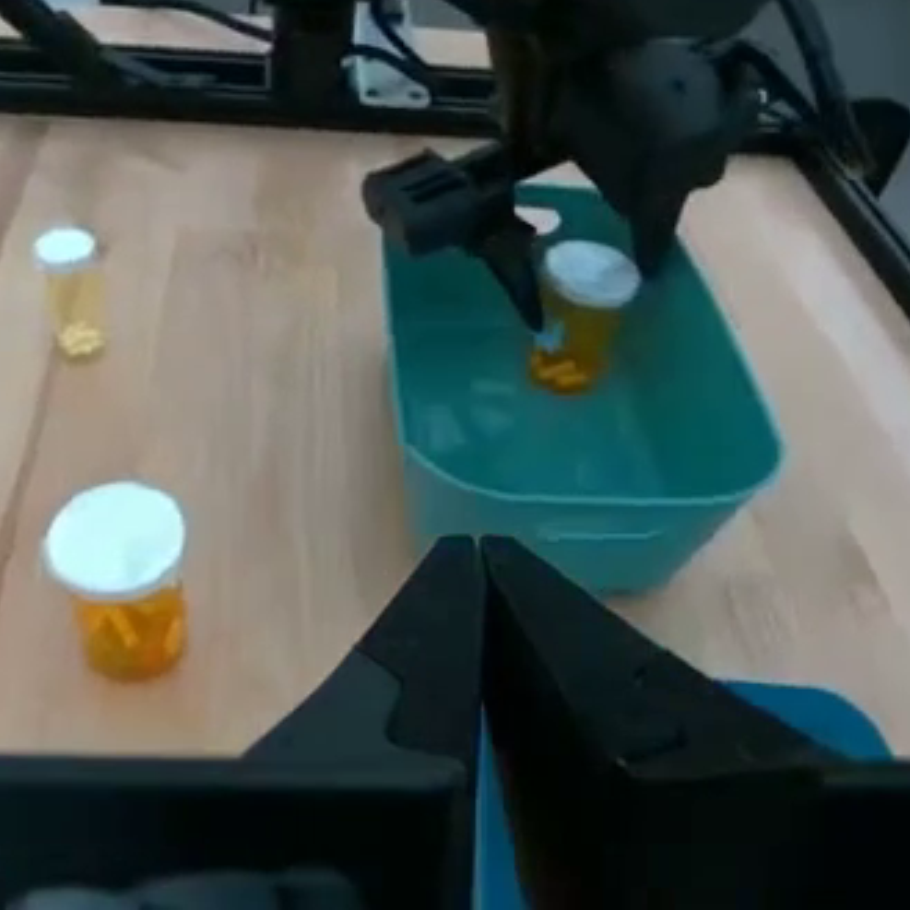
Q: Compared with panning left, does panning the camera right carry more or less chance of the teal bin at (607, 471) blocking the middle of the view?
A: More.
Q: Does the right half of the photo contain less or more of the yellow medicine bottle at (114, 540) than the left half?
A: Less.
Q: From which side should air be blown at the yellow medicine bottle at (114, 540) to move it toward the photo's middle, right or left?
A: Left.
